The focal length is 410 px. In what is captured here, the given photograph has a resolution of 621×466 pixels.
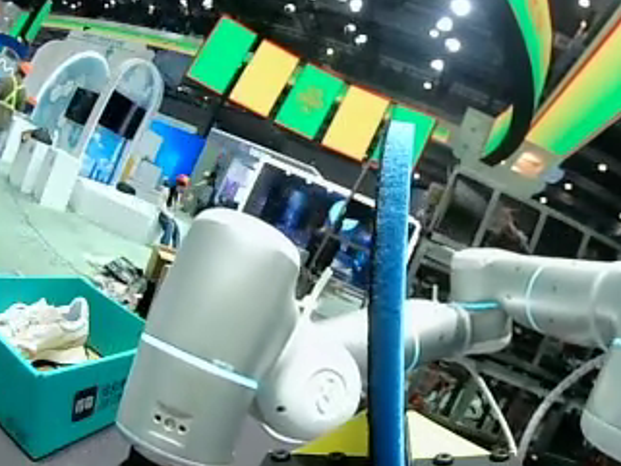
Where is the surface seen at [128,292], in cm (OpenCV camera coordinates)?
(-164.9, 49.1, 339.3)

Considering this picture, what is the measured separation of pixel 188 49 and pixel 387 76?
13.025ft

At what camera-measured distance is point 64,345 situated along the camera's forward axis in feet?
2.181

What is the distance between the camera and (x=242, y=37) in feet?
23.842

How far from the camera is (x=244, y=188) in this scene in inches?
273.26

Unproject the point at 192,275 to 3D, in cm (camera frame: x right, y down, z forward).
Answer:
(-8.4, 2.8, 27.9)

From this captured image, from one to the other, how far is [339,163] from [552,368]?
5737 mm

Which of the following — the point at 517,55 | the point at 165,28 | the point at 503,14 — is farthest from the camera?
the point at 165,28

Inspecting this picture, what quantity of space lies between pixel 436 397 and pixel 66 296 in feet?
6.792

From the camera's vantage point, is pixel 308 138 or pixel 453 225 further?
pixel 308 138

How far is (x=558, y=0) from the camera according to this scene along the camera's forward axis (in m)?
4.036

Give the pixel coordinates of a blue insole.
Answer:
[391,441]

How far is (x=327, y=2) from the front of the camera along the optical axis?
6.322 metres

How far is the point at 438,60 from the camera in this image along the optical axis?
251.34 inches

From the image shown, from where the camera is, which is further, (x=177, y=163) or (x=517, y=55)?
(x=177, y=163)

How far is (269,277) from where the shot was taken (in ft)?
0.952

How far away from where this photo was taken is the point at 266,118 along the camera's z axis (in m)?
7.288

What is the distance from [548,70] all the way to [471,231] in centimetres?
445.3
